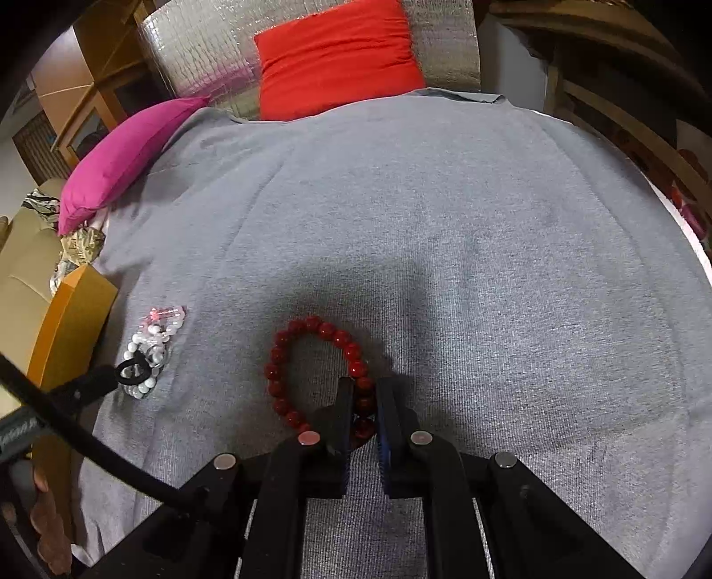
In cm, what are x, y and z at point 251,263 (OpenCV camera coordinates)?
(-8.0, -3.6, 18.8)

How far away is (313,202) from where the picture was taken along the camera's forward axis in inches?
8.37

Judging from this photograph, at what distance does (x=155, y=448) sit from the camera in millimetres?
126

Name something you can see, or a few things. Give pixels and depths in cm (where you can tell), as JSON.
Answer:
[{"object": "red bead bracelet", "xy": [311, 364]}, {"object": "cloth", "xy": [445, 245], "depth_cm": 15.8}]

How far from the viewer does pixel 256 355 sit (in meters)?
0.145

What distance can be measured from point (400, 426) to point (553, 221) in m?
0.176

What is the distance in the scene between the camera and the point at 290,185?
24.0cm

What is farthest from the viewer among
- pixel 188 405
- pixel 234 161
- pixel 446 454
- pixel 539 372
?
pixel 234 161

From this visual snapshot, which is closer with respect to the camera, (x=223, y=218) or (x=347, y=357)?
(x=347, y=357)

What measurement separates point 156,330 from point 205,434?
0.104 metres

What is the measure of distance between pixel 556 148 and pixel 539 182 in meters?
0.091

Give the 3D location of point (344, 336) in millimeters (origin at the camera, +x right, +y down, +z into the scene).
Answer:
(-8, 11, 135)

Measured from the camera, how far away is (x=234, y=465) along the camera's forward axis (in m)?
0.061

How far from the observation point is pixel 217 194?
0.290 m

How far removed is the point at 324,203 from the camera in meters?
0.207

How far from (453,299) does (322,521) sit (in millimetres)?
127

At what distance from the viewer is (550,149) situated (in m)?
0.195

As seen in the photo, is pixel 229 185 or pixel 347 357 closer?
pixel 347 357
